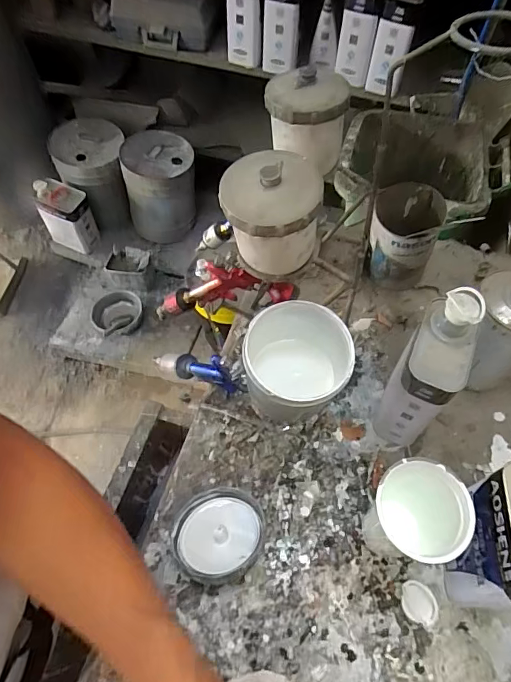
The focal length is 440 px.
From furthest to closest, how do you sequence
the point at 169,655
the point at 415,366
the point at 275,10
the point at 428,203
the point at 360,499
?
the point at 275,10 → the point at 428,203 → the point at 360,499 → the point at 415,366 → the point at 169,655

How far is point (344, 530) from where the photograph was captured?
1.755 ft

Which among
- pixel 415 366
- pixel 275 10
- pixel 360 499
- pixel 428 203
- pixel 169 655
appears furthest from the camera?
pixel 275 10

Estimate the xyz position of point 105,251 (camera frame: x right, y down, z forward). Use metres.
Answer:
(-0.613, -0.372, 1.842)

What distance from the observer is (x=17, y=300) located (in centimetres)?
172.3

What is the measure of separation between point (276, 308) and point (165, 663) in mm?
276

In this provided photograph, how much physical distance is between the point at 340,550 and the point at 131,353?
119.0 cm

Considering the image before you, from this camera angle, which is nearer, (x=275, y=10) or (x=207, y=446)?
(x=207, y=446)

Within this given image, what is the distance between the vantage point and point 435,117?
49.43 inches

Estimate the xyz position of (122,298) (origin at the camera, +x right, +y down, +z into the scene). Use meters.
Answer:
(-0.476, -0.157, 1.619)

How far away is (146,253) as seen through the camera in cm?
162.8

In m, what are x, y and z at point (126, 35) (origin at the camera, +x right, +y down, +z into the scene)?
(-0.392, -0.934, 1.330)

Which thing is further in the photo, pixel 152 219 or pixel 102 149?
pixel 152 219

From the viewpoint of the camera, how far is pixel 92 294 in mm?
1658

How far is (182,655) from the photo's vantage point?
31.6 cm

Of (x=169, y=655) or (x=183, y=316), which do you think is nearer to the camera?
(x=169, y=655)

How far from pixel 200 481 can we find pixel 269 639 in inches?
7.30

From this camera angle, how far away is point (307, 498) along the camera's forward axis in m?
0.55

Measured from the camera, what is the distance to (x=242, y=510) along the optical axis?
538 mm

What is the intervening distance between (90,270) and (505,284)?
157.0cm

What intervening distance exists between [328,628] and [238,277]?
16.53 inches

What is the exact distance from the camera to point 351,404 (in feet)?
2.03

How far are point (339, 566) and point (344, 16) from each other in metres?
1.28
